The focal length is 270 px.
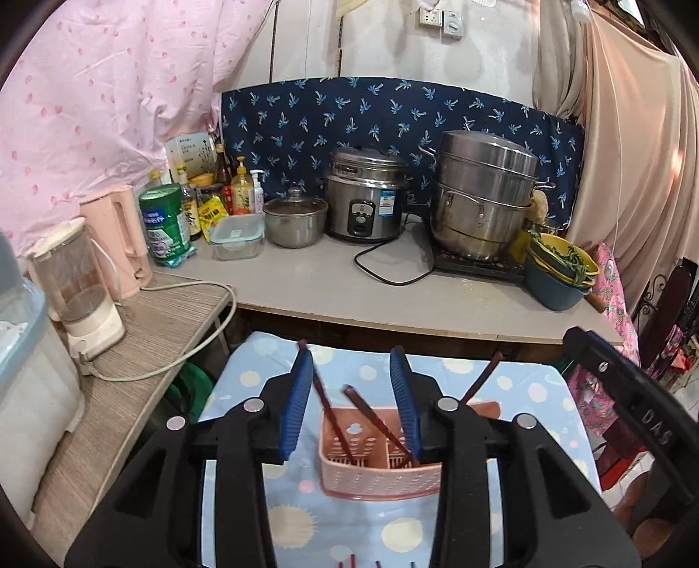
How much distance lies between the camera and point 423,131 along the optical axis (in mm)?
801

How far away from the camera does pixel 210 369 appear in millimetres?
631

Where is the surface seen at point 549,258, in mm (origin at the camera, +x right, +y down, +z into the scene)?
(493, -63, 531)

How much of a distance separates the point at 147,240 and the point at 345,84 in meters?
0.804

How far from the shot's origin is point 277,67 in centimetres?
80.1

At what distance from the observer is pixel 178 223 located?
58.8 cm

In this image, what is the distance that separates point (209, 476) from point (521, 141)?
4.082 feet

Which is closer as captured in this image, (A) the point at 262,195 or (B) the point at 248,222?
(B) the point at 248,222

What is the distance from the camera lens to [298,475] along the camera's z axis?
27.9cm

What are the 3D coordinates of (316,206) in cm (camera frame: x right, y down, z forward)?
(-9.5, -21.2, 72.3)

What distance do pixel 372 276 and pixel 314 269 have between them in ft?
0.471

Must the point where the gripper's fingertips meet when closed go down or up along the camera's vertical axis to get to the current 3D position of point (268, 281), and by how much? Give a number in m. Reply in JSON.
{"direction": "up", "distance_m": 0.039}

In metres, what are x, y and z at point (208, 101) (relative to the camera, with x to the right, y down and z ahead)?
(-0.526, -0.674, 0.721)

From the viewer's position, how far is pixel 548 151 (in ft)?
2.323

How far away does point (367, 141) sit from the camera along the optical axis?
33.78 inches

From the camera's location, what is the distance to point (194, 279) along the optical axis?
1.765 feet

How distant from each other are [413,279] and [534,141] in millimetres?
750

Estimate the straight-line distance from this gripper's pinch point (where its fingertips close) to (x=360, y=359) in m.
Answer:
0.348

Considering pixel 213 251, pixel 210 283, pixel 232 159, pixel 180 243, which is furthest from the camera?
pixel 232 159

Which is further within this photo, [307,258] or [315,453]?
[307,258]

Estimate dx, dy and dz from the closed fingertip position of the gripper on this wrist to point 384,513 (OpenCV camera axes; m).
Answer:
(0.042, 0.252, 0.111)

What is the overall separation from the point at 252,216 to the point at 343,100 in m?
0.515

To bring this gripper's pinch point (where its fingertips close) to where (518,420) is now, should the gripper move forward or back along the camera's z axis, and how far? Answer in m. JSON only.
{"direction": "back", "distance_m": 0.069}

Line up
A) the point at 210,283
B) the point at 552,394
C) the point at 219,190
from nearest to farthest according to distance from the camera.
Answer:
the point at 552,394 → the point at 210,283 → the point at 219,190

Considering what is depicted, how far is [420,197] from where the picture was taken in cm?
96.7

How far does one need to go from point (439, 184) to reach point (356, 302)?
36.9cm

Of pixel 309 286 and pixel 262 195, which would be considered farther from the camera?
pixel 262 195
